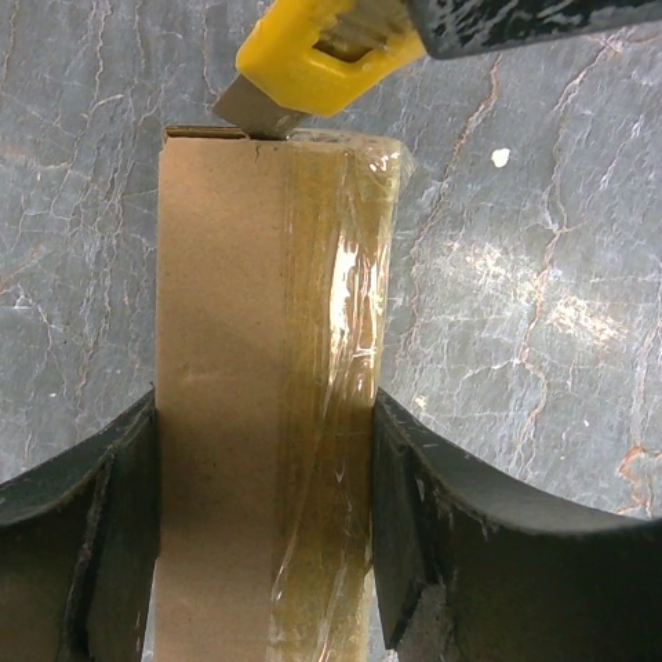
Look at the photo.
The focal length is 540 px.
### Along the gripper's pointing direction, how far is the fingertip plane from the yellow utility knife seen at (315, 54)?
6mm.

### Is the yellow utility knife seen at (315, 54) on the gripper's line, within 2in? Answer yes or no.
No.

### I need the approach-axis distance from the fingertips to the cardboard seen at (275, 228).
13mm.

